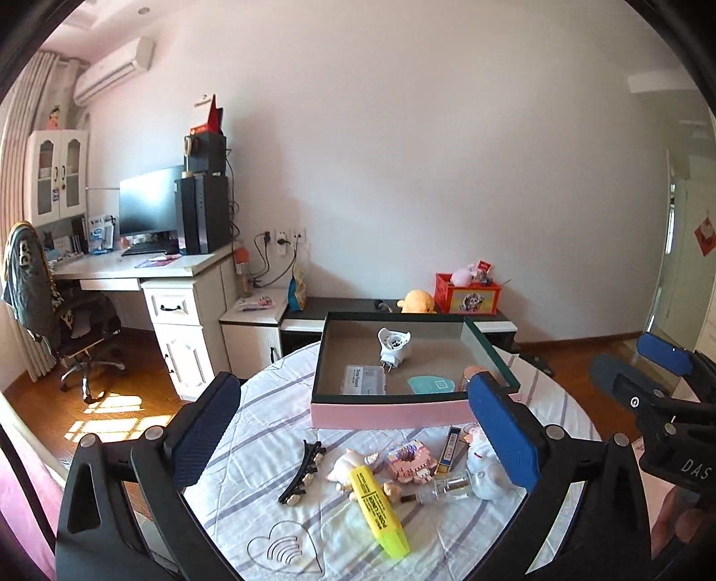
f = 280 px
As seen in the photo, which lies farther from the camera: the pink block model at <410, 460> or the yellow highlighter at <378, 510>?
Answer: pink block model
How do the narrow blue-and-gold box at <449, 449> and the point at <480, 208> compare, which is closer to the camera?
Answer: narrow blue-and-gold box at <449, 449>
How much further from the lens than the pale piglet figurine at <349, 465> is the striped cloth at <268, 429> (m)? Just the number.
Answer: 0.071
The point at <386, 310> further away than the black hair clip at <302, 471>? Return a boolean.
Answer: true
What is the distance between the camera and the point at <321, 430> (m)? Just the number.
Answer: 0.315
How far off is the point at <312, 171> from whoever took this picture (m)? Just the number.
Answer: 1.309
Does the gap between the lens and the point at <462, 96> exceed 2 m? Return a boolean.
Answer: false
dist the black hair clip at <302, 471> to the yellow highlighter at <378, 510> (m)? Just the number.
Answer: 0.094
